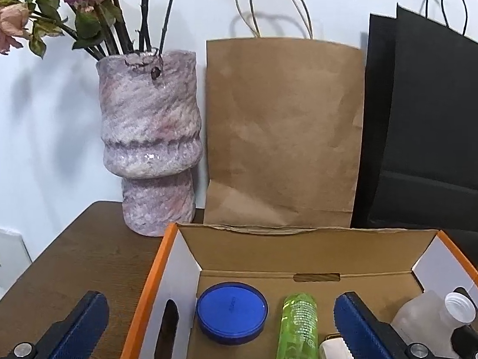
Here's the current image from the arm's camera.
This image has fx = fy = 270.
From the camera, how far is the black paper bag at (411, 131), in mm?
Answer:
232 mm
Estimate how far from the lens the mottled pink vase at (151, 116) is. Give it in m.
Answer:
0.265 m
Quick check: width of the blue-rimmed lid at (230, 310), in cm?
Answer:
6.4 cm
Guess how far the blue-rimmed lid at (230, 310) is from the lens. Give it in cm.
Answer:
23.3 cm
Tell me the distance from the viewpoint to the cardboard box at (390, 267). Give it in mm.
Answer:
281 mm
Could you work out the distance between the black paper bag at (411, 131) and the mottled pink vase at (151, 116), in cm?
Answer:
28.8 cm
